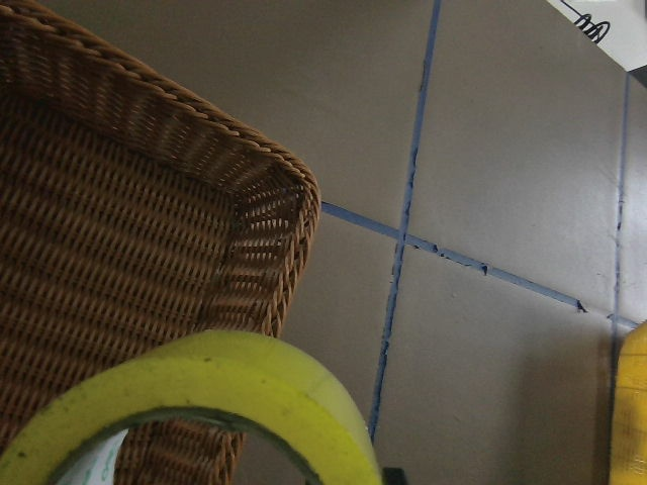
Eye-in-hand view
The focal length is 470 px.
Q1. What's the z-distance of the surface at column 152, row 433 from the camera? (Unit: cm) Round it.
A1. ~33 centimeters

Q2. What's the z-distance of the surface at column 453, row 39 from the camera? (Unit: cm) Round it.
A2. ~54 centimeters

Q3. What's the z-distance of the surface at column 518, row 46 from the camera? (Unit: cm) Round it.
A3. ~60 centimeters

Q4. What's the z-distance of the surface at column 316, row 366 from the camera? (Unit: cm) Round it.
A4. ~14 centimeters

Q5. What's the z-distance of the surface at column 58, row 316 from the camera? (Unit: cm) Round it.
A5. ~31 centimeters

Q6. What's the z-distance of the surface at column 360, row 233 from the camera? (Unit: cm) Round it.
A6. ~45 centimeters

